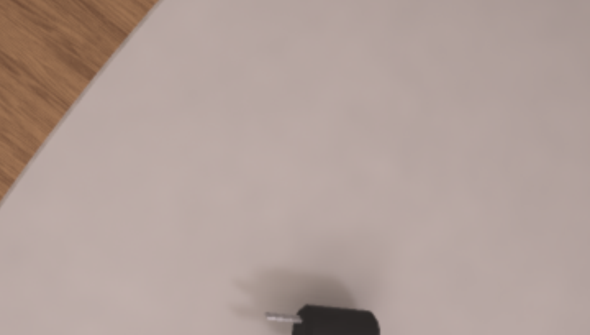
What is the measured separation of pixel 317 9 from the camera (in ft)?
0.86

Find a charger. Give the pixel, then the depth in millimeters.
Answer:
(330, 334), 252 millimeters

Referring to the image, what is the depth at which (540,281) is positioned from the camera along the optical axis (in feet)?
1.02

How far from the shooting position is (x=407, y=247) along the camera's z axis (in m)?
0.29

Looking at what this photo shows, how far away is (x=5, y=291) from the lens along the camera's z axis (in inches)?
9.31

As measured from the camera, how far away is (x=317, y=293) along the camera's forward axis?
0.28 meters

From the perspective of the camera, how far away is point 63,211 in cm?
24.1

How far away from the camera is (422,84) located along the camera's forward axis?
0.28 m

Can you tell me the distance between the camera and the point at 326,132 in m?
0.27
